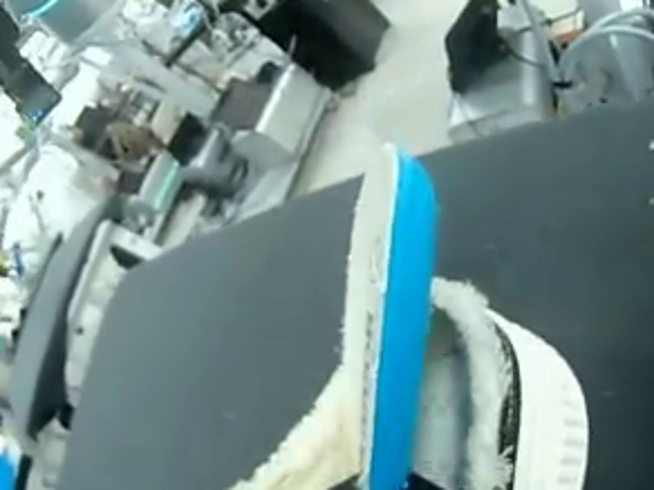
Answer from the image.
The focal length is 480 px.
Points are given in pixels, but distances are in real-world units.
Point column 108, row 146 and point column 599, row 195 sit about 3.83 meters from each other.
Of point column 531, row 133 and point column 599, row 195, the lower depth value goes to point column 599, row 195.
The z-distance from the camera to point column 428, row 5 is 2.09 meters.
In this image, the depth of point column 108, row 146 is roughly 3.43 meters.
The nearer to the camera, of point column 325, row 12 and point column 66, row 321, is point column 66, row 321.
The camera sees point column 86, row 168 at a depth of 3.43 meters.
From point column 428, row 5 to point column 531, row 133 it is 2.22 meters.
